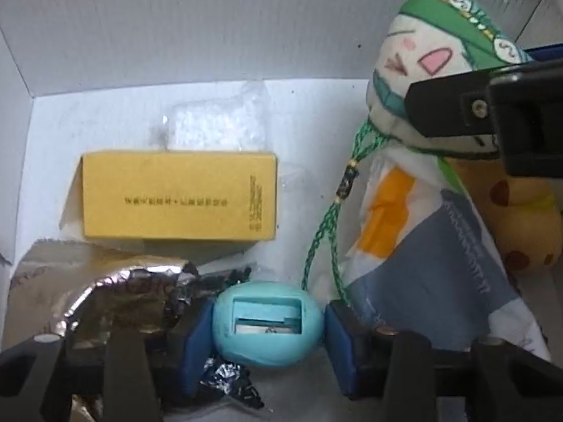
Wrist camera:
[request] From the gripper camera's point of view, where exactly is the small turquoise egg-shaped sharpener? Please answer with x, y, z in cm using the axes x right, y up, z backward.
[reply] (-0.2, -4.0, -14.9)
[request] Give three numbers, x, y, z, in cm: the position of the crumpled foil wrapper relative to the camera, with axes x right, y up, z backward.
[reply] (-4.7, -3.2, -13.8)
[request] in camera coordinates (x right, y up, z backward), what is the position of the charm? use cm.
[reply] (5.2, 4.9, -14.6)
